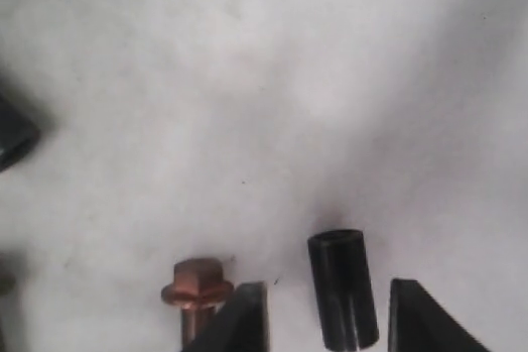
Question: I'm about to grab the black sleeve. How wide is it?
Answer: approximately 0.016 m

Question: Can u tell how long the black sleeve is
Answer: approximately 0.035 m

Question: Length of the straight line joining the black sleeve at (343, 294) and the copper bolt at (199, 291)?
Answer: approximately 0.040 m

